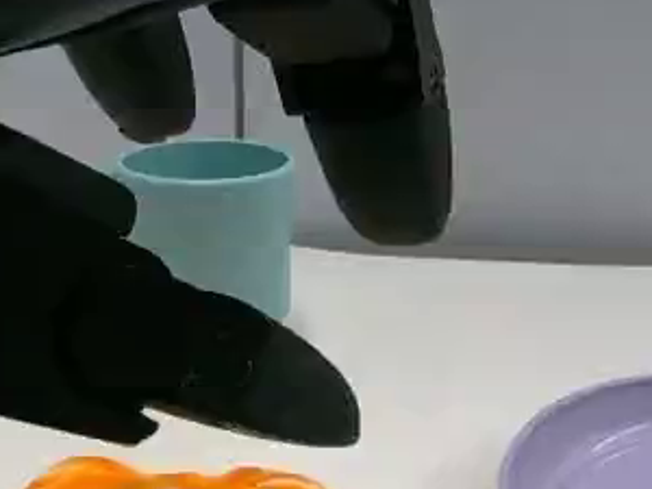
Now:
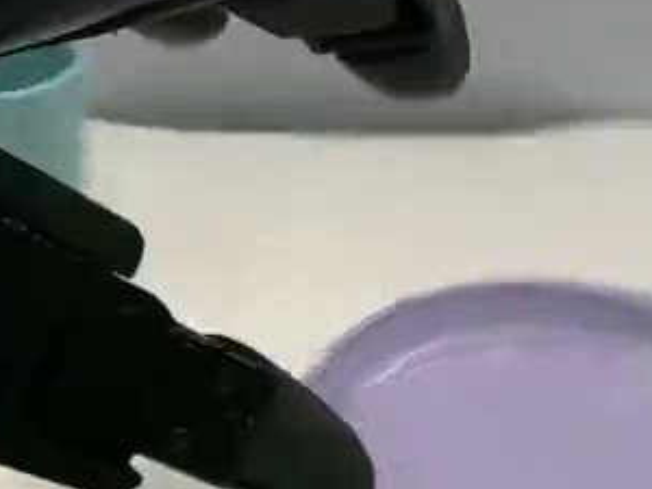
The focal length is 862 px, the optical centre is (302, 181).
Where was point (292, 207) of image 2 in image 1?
[480, 321]
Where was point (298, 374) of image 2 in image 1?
[501, 461]
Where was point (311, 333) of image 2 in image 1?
[511, 427]
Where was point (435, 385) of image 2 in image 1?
[645, 472]
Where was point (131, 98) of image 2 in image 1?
[321, 227]
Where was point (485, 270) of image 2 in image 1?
out of view
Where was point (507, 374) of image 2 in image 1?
out of view
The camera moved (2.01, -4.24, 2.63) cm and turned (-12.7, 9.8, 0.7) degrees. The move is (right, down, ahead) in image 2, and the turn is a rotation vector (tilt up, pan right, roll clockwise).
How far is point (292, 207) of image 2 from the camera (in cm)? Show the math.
Same point in image 1: (480, 321)
Lens distortion: small
Without the rotation = (480, 321) rotated by (12.7, -9.8, -0.7) degrees = (329, 126)
Parallax in y = 126 - 207 = -81 px
Pixels from centre = 126 - 181 = -55 px
Depth = (focal length * move down - pixels from centre * move ahead) / parallax = (862 * (-4.24) - (-55) * 2.63) / (-81) = (-3654.88 - (-144.65)) / (-81) = -3510.23 / (-81) = 43.3 cm
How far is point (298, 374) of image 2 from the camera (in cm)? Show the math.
Same point in image 1: (501, 461)
Lens distortion: small
Without the rotation = (501, 461) rotated by (12.7, -9.8, -0.7) degrees = (346, 255)
Parallax in y = 255 - 374 = -119 px
Pixels from centre = 255 - 181 = 74 px
Depth = (focal length * move down - pixels from centre * move ahead) / parallax = (862 * (-4.24) - 74 * 2.63) / (-119) = (-3654.88 - 194.62) / (-119) = -3849.5 / (-119) = 32.3 cm
